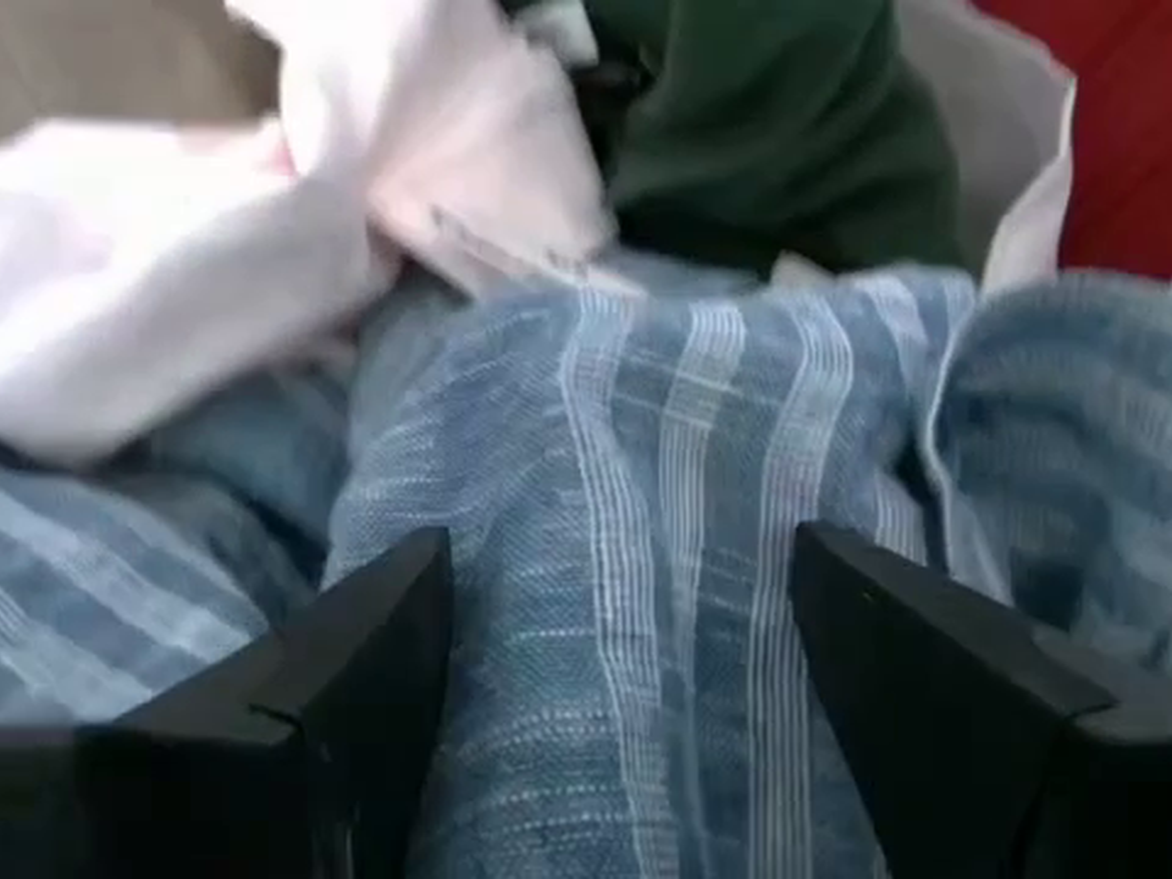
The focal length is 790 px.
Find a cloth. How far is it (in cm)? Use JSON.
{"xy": [763, 113], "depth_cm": 20.2}
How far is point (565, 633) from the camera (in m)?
0.09
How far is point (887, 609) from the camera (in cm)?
8.0
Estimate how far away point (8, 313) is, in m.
0.15
